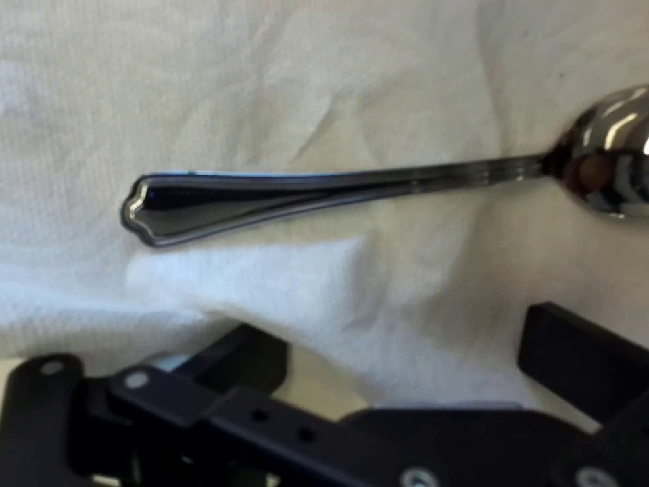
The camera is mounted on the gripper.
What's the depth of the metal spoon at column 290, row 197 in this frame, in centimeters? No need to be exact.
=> 13 cm, roughly.
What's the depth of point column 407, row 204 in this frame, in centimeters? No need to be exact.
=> 14 cm, roughly.
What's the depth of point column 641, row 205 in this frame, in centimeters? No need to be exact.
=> 14 cm, roughly.
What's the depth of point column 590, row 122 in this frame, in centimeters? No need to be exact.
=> 14 cm, roughly.
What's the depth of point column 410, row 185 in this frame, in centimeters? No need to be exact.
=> 13 cm, roughly.
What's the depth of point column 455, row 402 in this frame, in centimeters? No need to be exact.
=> 15 cm, roughly.
